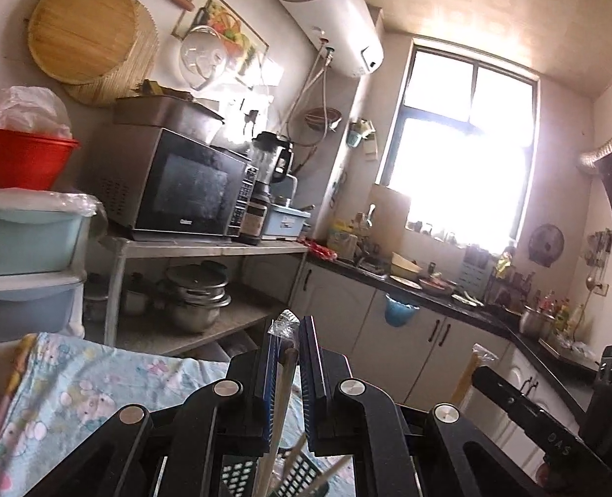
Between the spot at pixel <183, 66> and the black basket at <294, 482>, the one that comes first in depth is the black basket at <294, 482>.
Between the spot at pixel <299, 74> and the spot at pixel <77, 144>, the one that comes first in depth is the spot at pixel <77, 144>.
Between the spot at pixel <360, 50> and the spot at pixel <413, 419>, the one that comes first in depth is the spot at pixel <413, 419>.
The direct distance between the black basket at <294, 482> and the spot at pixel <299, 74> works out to 1.97 m.
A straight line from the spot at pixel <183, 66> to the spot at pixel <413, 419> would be 1.26 m long.
